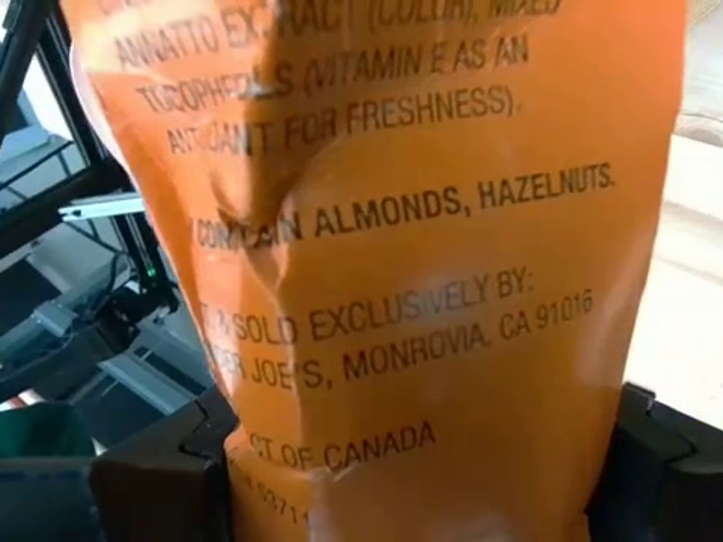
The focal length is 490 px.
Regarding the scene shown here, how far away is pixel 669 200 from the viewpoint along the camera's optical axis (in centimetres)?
32.3

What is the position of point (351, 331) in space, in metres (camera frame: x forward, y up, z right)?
(0.052, -0.007, -0.001)

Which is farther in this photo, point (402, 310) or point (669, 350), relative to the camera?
point (669, 350)

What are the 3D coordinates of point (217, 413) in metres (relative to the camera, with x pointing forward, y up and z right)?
(0.070, -0.021, -0.021)

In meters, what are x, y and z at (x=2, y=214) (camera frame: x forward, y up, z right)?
(0.555, 0.064, -0.410)

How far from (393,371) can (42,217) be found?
0.669 metres

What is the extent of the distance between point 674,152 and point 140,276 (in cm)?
72.3

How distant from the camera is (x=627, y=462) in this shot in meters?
0.067

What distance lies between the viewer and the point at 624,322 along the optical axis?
0.063 metres

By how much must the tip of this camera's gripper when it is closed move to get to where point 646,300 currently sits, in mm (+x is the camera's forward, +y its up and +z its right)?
(270, -4, 214)

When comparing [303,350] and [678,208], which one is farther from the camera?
[678,208]

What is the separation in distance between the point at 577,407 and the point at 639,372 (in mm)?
433

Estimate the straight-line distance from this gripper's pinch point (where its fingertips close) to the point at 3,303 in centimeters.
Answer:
306.8

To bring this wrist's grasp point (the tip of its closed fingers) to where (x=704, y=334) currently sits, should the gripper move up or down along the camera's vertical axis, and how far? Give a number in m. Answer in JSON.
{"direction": "down", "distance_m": 0.030}

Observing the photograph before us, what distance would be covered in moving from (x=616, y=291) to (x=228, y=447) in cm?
5.3

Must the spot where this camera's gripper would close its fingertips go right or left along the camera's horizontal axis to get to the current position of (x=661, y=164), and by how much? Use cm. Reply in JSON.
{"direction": "right", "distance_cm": 2.6}

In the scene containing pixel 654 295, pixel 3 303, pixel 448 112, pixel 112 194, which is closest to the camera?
pixel 448 112

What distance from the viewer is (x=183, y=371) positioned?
1.648m

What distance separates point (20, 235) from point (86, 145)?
14.6 cm

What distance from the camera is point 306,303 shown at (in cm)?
5.0

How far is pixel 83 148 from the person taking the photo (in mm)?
639

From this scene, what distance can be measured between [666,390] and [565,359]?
1.471 feet

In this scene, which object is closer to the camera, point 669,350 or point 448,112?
point 448,112

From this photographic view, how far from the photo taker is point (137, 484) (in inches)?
1.65

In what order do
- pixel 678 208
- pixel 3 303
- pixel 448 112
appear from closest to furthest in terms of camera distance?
pixel 448 112, pixel 678 208, pixel 3 303

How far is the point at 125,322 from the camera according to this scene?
2.470 feet

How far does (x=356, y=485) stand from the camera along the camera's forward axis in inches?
2.18
